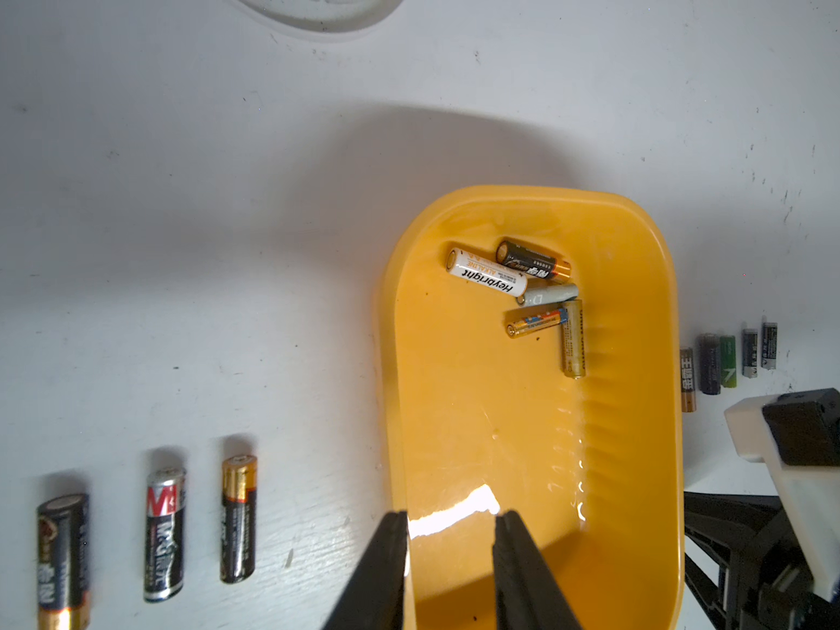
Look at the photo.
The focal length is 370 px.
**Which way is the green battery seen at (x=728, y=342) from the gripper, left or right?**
right

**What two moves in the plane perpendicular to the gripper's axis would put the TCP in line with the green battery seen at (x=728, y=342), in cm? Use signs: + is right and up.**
24.3, -7.5

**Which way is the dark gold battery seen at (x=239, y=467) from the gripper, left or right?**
left

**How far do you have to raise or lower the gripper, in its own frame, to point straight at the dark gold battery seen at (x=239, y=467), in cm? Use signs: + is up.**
-3.8

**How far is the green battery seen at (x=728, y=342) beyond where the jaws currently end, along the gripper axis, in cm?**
21.7

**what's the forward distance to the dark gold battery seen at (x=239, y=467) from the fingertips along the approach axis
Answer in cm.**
5.4

